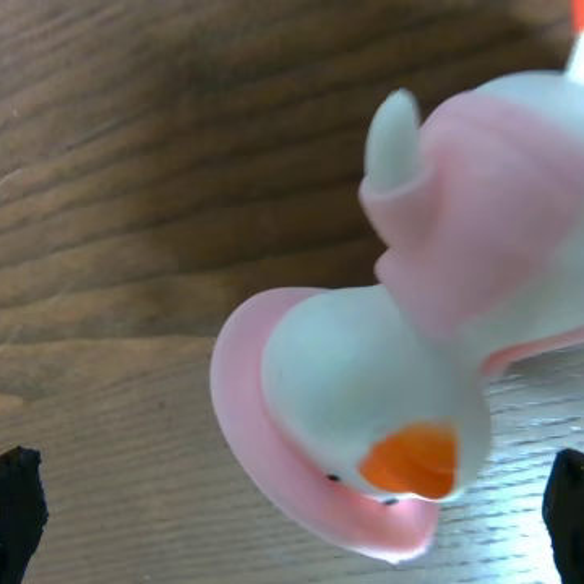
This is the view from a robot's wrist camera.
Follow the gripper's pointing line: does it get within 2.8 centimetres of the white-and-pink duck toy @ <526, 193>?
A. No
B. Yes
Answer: A. No
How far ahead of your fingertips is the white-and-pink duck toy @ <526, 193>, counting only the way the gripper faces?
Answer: 1.3 centimetres
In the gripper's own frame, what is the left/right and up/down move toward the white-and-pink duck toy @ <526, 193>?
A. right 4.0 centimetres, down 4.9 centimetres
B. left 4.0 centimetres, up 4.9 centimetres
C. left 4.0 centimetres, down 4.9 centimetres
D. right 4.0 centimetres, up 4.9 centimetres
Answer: D. right 4.0 centimetres, up 4.9 centimetres
